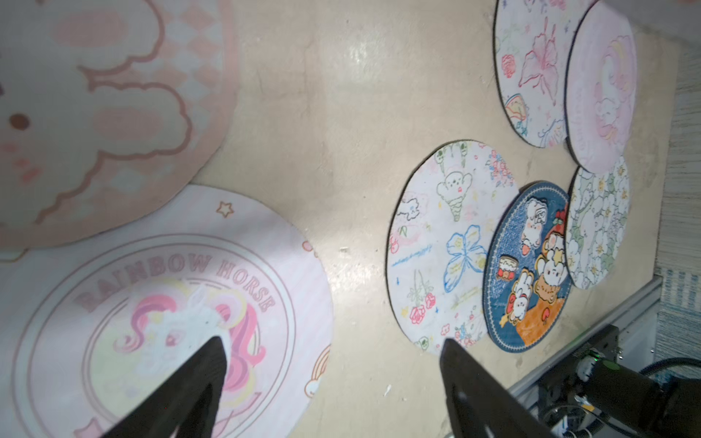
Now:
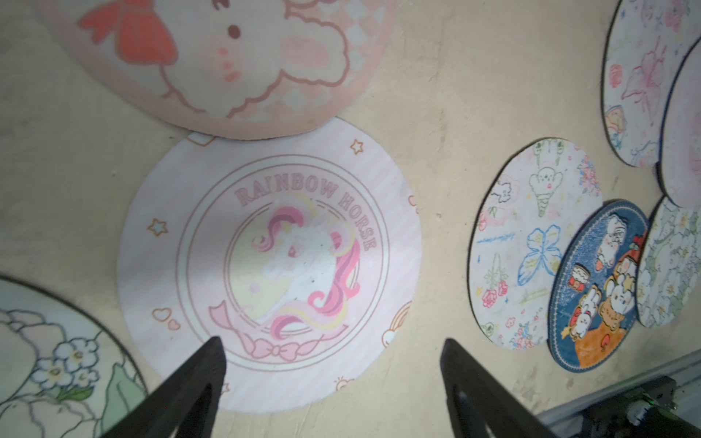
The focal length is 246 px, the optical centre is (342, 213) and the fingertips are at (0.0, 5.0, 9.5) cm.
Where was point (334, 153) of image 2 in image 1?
[197, 223]
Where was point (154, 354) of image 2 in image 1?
out of view
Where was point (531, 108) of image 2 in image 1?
[425, 117]
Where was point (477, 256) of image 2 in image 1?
[395, 278]
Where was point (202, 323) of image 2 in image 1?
out of view
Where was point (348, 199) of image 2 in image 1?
[228, 266]
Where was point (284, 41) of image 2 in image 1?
[95, 118]
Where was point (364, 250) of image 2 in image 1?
[261, 312]
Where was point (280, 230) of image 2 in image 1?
[149, 323]
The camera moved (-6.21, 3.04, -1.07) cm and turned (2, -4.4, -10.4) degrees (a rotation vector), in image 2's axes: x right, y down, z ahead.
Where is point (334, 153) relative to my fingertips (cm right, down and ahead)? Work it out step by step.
Match in image 1: (197, 223)
Lens distortion: small
Without the rotation = (197, 223) rotated by (-2, 4.4, 10.4) degrees = (221, 207)
Parallax in x = 221 − 334 = -113 px
Pixels from centre = 221 − 342 = -121 px
Depth = (focal length × move right − pixels from centre × move ahead) ÷ parallax = (246 × (-6.21) − (-121) × (-1.07)) ÷ (-113) = (-1527.66 − 129.47) ÷ (-113) = -1657.13 ÷ (-113) = 14.7 cm
Right of the camera ≈ -0.5 cm
Down from the camera ≈ -3.4 cm
Offset = (right, down, depth) − fingertips = (-0.5, -3.4, 14.7) − (0.0, 5.0, 9.5) = (-0.5, -8.4, 5.2) cm
Between the fingers? no
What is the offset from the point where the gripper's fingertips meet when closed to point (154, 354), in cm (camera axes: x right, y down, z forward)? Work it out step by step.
Match in image 1: out of view, so can't triangulate
Depth by eye ≈ 13.2 cm
Right of the camera ≈ -10.2 cm
Down from the camera ≈ 7.1 cm
Offset = (right, down, depth) − fingertips = (-10.2, 7.1, 13.2) − (0.0, 5.0, 9.5) = (-10.2, 2.1, 3.7) cm
Between the fingers? no
